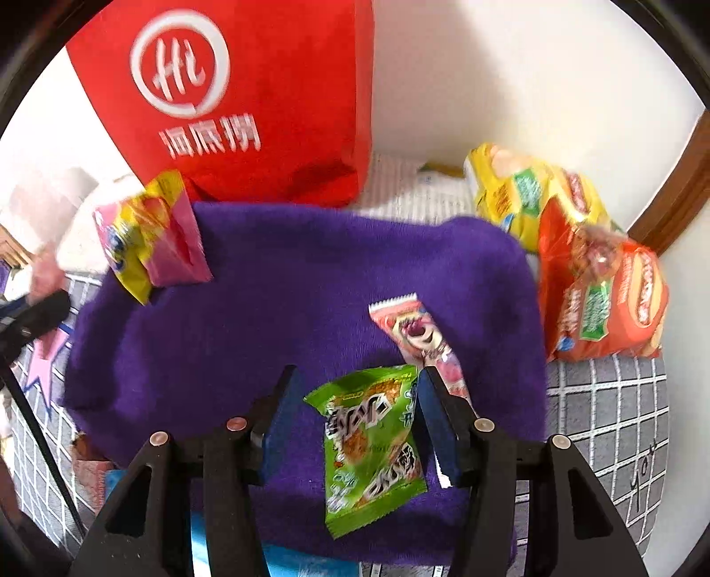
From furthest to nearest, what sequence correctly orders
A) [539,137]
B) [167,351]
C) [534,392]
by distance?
[539,137], [167,351], [534,392]

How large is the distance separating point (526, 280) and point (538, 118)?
0.678 feet

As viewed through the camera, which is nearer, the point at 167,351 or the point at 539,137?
the point at 167,351

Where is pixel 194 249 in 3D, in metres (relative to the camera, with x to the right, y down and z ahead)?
(-0.129, -0.041, 0.182)

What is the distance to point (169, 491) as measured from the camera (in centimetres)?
4.5

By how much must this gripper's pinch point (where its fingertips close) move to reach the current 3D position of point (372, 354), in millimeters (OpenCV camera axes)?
(6, -3, 43)

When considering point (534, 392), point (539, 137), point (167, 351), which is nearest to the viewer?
point (534, 392)

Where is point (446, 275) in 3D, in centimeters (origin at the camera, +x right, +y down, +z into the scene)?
(5.9, -1.8, 17.9)

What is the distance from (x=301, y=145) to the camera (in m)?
0.159

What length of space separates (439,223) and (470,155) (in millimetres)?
83

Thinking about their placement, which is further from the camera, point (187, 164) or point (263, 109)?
point (187, 164)

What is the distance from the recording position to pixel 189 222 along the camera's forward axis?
18.1 centimetres

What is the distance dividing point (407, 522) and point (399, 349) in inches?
4.45

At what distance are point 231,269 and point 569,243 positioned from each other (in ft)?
0.827

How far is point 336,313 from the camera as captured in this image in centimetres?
18.3

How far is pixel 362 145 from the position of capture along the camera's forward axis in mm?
179

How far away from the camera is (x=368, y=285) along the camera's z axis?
0.189 metres

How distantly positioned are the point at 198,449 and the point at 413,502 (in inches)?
5.10

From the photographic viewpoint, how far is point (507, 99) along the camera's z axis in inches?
7.48

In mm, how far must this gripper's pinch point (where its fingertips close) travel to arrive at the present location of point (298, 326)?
69

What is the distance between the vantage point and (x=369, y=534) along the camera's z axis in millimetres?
120

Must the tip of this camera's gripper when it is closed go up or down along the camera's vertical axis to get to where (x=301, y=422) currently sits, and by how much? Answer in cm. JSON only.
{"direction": "down", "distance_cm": 3.8}

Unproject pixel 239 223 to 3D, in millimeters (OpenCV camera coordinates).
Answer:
(-92, -61, 189)

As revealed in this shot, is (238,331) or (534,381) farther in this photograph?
(238,331)

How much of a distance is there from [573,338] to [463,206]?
157 mm

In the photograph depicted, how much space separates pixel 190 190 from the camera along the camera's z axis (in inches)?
7.78

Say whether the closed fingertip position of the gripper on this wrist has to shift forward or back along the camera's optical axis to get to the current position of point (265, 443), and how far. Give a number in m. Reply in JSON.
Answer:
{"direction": "back", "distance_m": 0.061}
